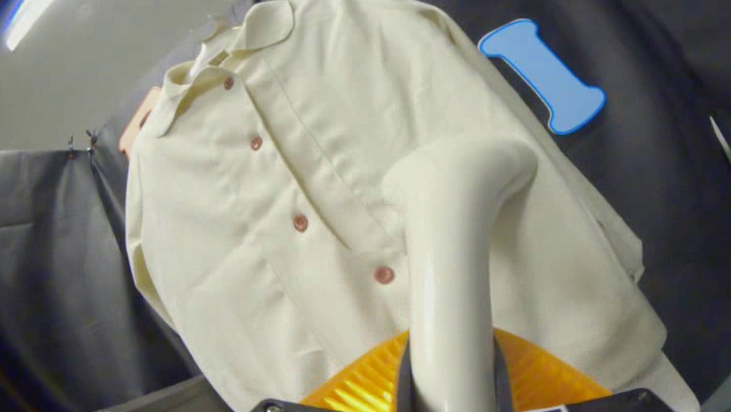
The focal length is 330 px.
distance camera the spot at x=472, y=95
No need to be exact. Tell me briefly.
Somewhere near 0.24 m.
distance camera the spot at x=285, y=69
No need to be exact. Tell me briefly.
Somewhere near 0.32 m.
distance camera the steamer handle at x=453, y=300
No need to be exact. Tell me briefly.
Somewhere near 0.12 m.
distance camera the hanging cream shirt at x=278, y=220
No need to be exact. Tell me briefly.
Somewhere near 0.27 m.
